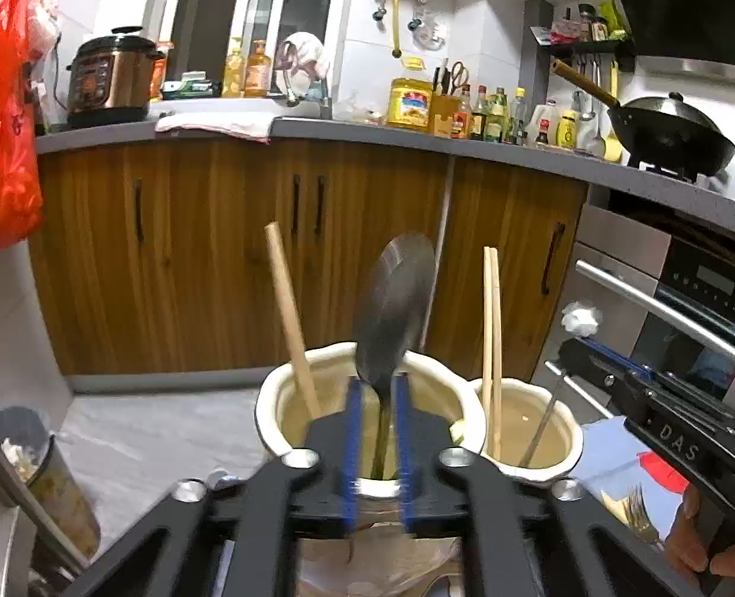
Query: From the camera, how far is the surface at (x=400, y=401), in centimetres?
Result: Estimated at 10.9 centimetres.
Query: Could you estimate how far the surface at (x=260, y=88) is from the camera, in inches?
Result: 48.7 inches or so.
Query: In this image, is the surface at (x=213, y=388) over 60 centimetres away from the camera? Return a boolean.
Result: True
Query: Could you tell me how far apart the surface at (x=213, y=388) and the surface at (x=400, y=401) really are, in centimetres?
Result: 109.6 centimetres or so.
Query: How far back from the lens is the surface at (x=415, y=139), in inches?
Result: Its depth is about 35.8 inches.
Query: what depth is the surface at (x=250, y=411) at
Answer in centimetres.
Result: Approximately 101.8 centimetres.
